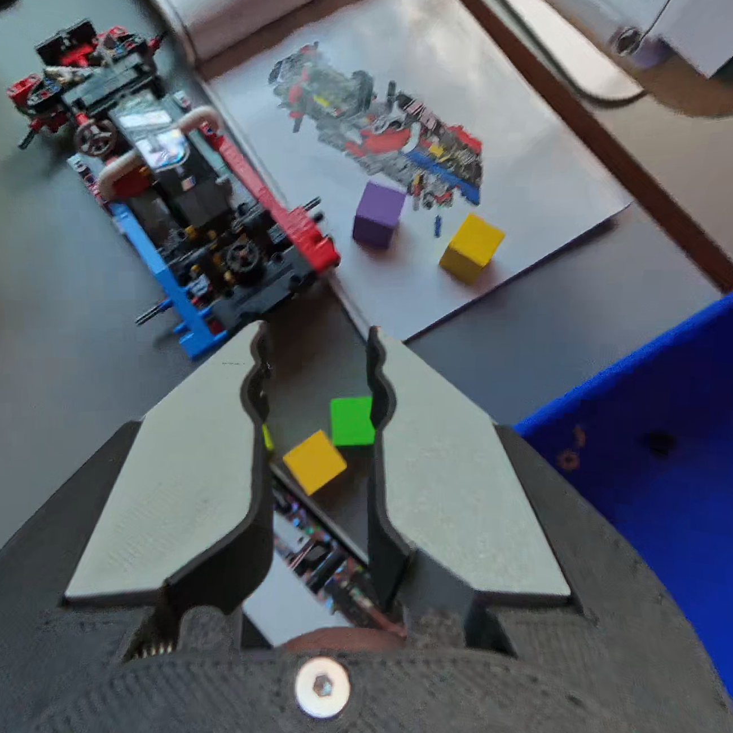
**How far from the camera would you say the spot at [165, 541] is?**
66 mm.

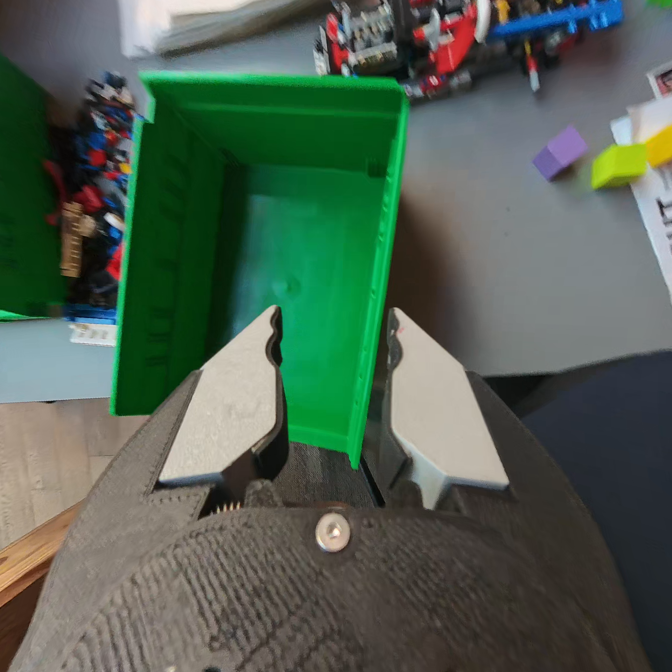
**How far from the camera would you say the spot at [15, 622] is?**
510 mm.

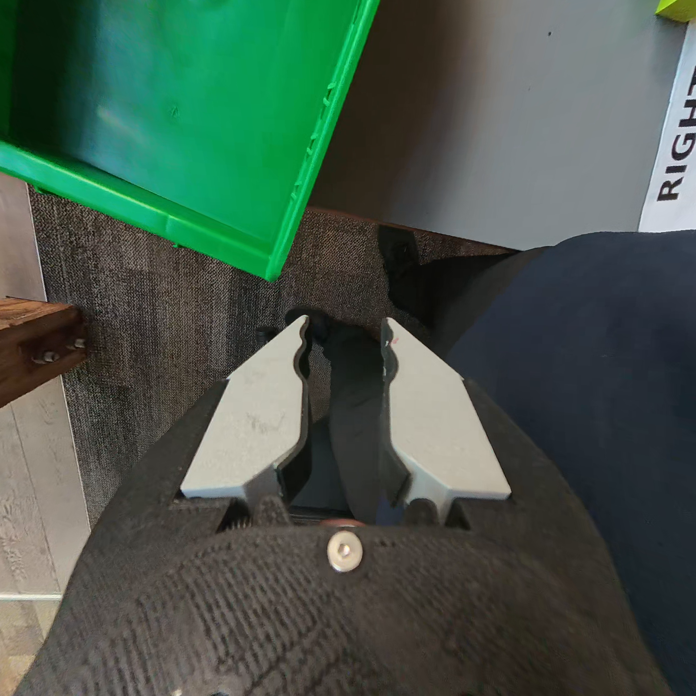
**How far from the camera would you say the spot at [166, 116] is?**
202 mm.

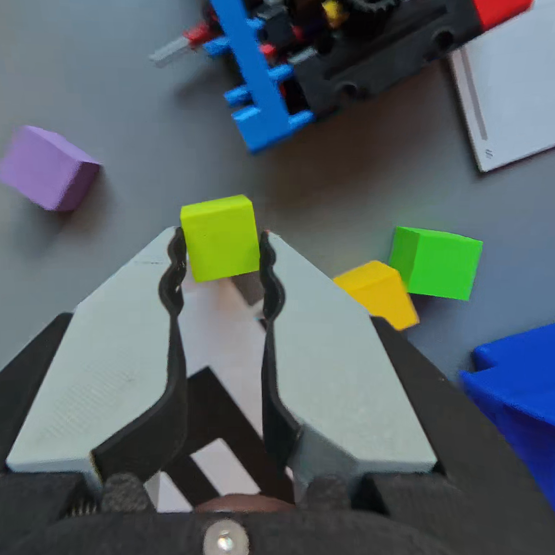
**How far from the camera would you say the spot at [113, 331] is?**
85 mm.

